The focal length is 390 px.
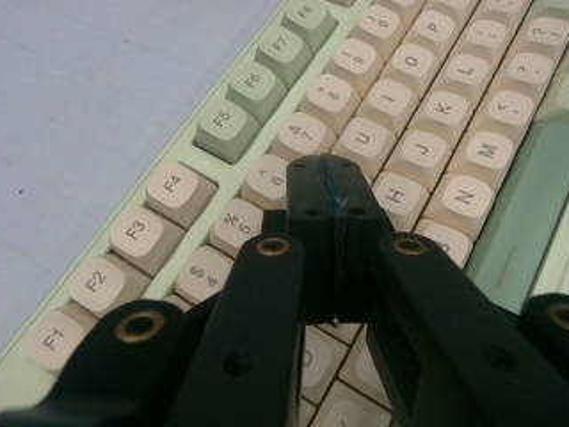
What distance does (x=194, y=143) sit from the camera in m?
0.144

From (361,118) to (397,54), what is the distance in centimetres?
3.1

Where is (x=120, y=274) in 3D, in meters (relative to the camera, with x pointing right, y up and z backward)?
(-0.050, -0.019, -0.119)

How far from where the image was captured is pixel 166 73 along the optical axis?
0.205m

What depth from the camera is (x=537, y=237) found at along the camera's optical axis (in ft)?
0.365

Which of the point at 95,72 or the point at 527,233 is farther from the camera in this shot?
the point at 95,72

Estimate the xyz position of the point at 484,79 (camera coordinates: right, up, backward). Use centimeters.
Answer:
(7.1, 4.8, -13.4)

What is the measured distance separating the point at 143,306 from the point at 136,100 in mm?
162

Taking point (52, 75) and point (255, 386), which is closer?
point (255, 386)

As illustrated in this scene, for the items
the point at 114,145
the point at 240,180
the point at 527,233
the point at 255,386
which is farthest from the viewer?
the point at 114,145

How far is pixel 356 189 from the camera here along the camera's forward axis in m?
0.092

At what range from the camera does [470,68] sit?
136 mm

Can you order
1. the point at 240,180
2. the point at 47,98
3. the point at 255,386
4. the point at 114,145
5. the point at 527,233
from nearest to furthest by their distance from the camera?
the point at 255,386, the point at 527,233, the point at 240,180, the point at 114,145, the point at 47,98

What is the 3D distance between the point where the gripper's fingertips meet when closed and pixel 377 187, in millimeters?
27

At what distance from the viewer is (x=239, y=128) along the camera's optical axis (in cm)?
13.4

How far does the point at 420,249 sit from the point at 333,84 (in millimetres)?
82

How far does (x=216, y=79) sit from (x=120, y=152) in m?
0.059

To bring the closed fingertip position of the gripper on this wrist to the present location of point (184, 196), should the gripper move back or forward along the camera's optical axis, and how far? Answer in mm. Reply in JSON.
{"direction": "forward", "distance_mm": 20}

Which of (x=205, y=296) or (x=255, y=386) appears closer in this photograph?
(x=255, y=386)

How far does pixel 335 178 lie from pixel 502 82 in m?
0.083

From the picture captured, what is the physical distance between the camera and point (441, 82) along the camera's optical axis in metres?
0.137

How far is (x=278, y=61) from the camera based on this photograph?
143 mm

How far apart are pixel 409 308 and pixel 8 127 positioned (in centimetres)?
23.0

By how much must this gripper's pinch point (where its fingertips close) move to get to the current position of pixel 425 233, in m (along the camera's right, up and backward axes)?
(0.034, -0.011, -0.008)

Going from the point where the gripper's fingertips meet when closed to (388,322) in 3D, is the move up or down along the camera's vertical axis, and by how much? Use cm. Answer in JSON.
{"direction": "down", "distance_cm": 2.6}

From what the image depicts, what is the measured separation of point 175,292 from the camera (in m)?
0.122

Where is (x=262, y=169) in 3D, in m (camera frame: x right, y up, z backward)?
(-0.007, 0.014, -0.128)
